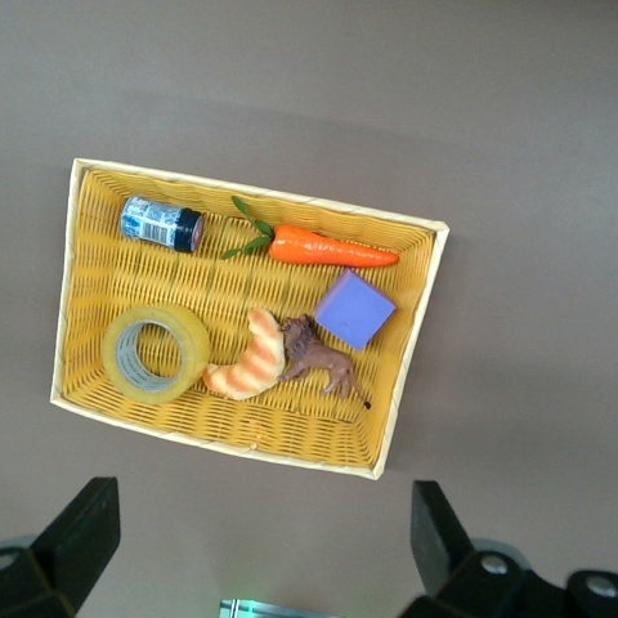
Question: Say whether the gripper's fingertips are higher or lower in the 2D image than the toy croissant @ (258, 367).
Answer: Lower

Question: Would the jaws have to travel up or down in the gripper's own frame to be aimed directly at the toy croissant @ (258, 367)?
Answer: Down

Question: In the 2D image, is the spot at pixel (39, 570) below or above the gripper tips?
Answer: Below

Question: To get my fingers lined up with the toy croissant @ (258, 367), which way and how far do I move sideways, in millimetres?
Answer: Left: 37 millimetres

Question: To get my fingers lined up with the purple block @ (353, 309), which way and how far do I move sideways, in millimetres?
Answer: Right: 67 millimetres

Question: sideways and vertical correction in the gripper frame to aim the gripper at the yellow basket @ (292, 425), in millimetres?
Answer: Right: 3 millimetres and down: 126 millimetres

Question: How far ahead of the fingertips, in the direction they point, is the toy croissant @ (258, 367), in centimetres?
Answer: 40.9 centimetres

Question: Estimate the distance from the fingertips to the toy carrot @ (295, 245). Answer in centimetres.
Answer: 40.3 centimetres

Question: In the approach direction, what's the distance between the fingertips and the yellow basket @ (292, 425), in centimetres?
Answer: 41.8 centimetres

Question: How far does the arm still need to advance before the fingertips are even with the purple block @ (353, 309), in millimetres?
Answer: 369 millimetres

